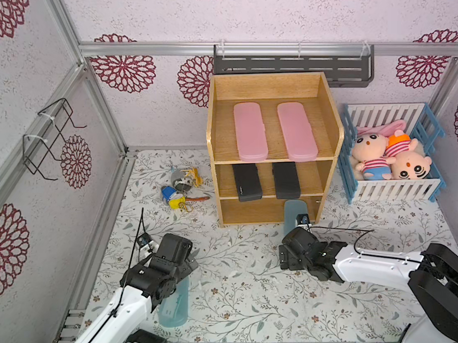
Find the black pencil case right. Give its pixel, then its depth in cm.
(287, 171), 92.5 cm
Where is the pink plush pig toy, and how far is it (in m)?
(369, 146), 1.030 m
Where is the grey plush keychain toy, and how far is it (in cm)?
(181, 183), 105.2 cm
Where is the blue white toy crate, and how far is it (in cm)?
(423, 125), 115.4 cm
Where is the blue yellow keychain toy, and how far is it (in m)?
(176, 200), 1.034 m
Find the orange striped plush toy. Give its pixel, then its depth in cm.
(407, 161), 100.7 cm
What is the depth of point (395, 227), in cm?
101.1
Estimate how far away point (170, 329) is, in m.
0.814
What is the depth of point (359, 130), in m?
1.145
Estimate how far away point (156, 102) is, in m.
1.119
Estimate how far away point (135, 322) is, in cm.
53.3
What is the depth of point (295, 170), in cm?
92.3
